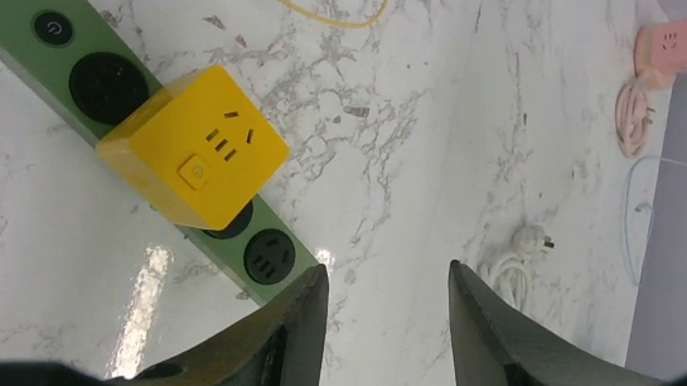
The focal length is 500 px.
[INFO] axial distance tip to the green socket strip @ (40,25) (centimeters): 13.6
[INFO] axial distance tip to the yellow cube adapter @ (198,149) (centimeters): 8.6
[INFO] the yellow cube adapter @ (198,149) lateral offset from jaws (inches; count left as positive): 3.4
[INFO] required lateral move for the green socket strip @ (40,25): left
